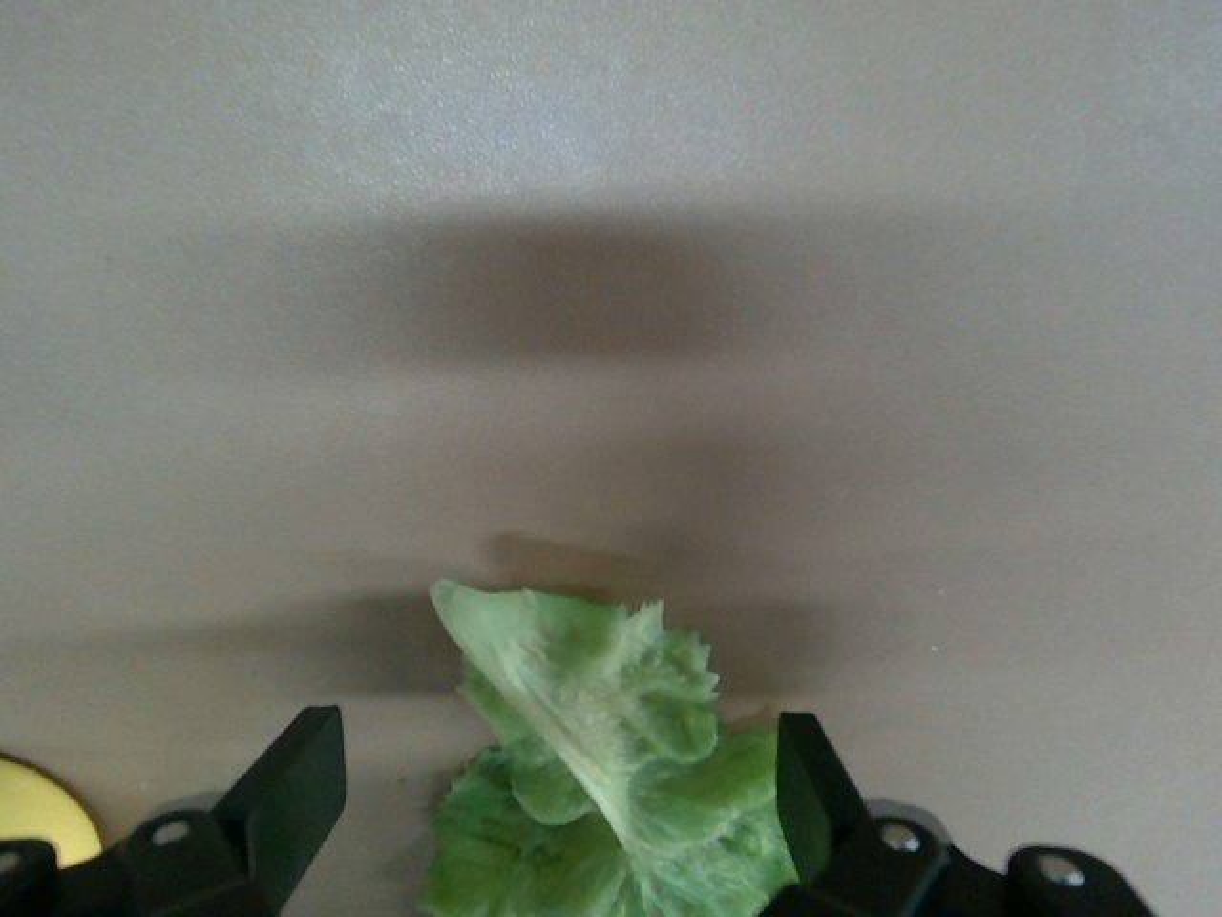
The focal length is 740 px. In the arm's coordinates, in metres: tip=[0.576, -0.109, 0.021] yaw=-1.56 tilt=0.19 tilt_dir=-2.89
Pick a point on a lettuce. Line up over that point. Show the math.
Lettuce: pixel (617, 803)
Going straight down, the gripper lands at: (567, 731)
Gap right in the picture ≈ 0.012 m
Gap up in the picture ≈ -0.026 m
Picture right, in the arm's axes = (cos(yaw), sin(yaw)) = (cos(-1.56), sin(-1.56)) = (0.011, -1.000)
Picture up, in the arm's axes = (-sin(yaw), cos(yaw)) = (1.000, 0.011)
Move = gap right · picture right + gap up · picture up = 0.012 · (0.011, -1.000) + (-0.026) · (1.000, 0.011) = (-0.026, -0.012) m
Goal = tip + move = (0.576, -0.109) + (-0.026, -0.012) = (0.550, -0.121) m
Length of the move = √((-0.026)² + (-0.012)²) = 0.029 m
Lined up to begin with (within 0.02 m)? 0.029 ≥ 0.02, so no
